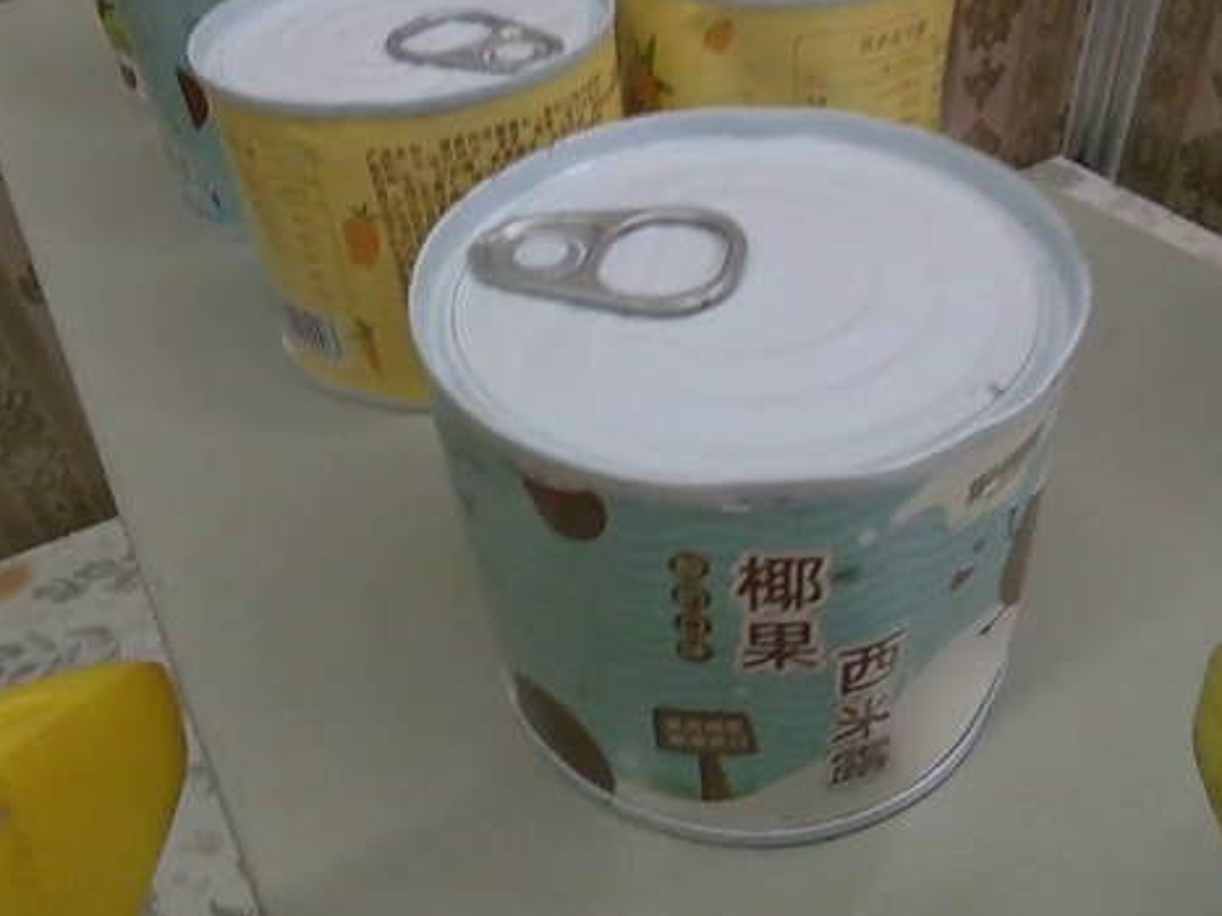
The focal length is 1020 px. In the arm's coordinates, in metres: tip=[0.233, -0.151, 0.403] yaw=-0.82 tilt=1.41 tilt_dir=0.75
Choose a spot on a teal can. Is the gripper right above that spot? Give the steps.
Teal can: at (752, 485)
Spot straight below the gripper: (700, 914)
Gap right in the image ≈ 0.006 m
Gap up in the image ≈ 0.008 m
Image right, in the arm's axes = (cos(yaw), sin(yaw)) = (cos(-0.82), sin(-0.82)) = (0.682, -0.731)
Image up, in the arm's axes = (-sin(yaw), cos(yaw)) = (0.731, 0.682)
Move = gap right · image right + gap up · image up = 0.006 · (0.682, -0.731) + 0.008 · (0.731, 0.682) = (0.010, 0.001) m
New position = tip + move = (0.233, -0.151) + (0.010, 0.001) = (0.243, -0.150) m
Length of the move = √(0.010² + 0.001²) = 0.010 m
Lined up (within 0.02 m)? 0.010 < 0.02, so yes
